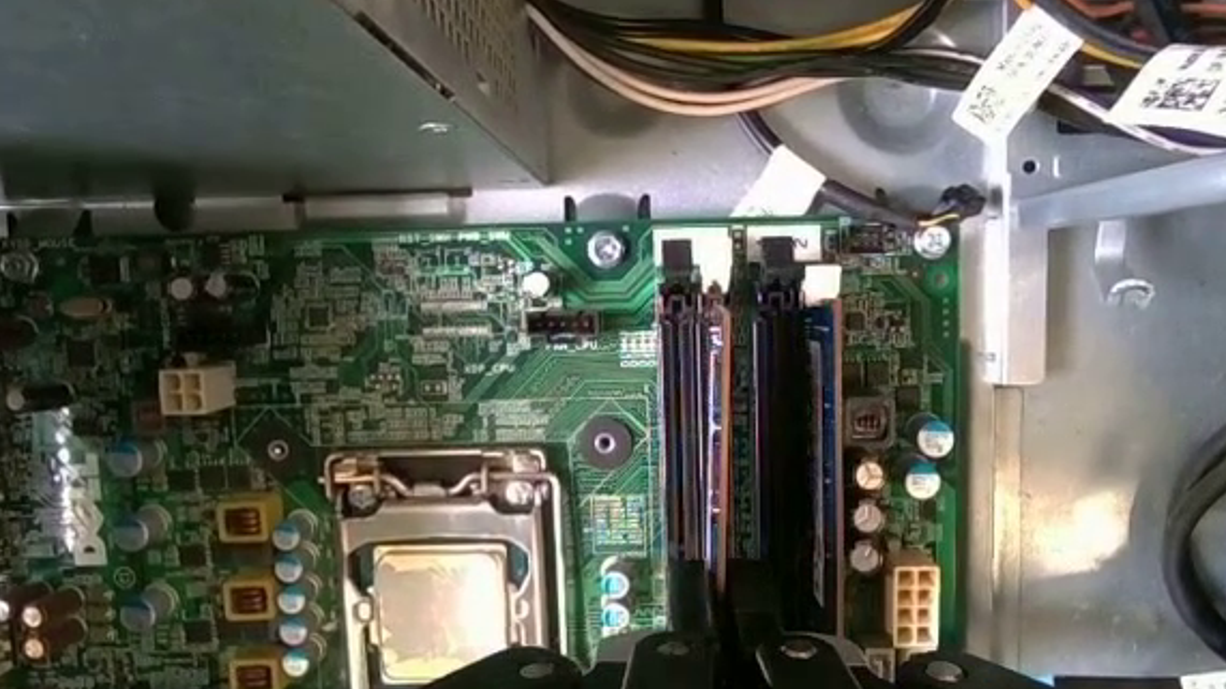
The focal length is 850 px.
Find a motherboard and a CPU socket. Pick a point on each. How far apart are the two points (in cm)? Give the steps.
Motherboard: at (288, 475), depth ≈ 19.4 cm
CPU socket: at (449, 533), depth ≈ 19.1 cm
Difference across the image ≈ 4.0 cm
Depth difference = 19.4 - 19.1 = 0.3 cm
Straight-line distance = √(difference across the image² + depth difference²) = √(4.0² + 0.3²) = 4.0 cm
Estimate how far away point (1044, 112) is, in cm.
18.9
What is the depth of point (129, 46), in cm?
7.8
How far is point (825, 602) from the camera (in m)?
0.175
